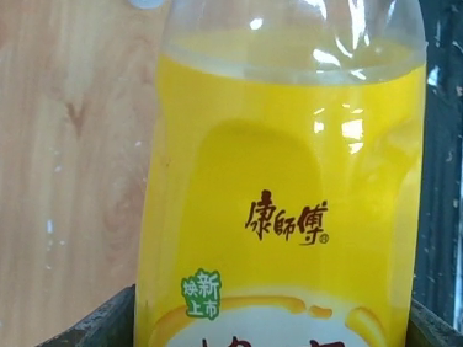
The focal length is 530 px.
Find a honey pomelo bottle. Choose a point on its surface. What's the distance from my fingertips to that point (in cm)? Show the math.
Where the fingertips would meet: at (265, 298), depth ≈ 14.9 cm
Honey pomelo bottle: at (282, 182), depth ≈ 8.5 cm
Ahead = object depth − fingertip depth = 8.5 − 14.9 = -6.4 cm
Right of the fingertips ≈ 0.3 cm
Down from the fingertips ≈ -2.6 cm
Total distance = √(ahead² + right² + down²) = √((-6.4)² + 0.3² + (-2.6)²) = 6.9 cm
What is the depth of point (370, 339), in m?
0.101
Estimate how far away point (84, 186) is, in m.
0.351
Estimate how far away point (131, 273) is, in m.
0.352
